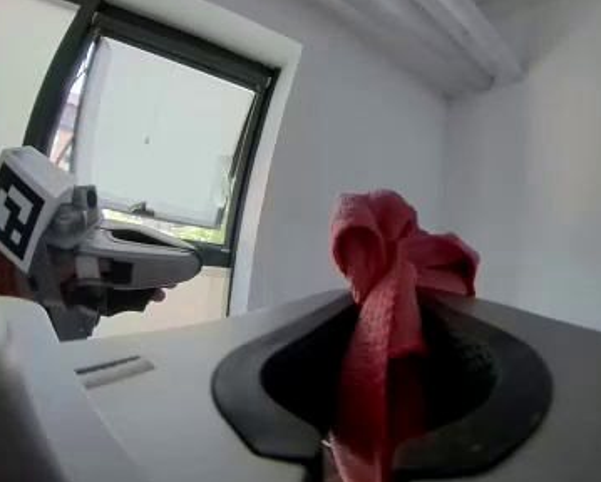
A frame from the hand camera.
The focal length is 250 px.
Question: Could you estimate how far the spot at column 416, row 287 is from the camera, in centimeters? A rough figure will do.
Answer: About 10 centimeters.

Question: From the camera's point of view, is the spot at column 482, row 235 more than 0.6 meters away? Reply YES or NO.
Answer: YES

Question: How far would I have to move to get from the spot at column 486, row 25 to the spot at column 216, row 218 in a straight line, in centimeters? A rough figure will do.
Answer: Roughly 158 centimeters in a straight line.

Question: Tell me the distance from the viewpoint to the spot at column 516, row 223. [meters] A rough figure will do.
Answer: About 0.89 meters from the camera.

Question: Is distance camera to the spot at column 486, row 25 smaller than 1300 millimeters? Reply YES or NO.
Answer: YES

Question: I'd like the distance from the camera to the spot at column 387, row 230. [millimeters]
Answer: Looks like 101 millimeters.

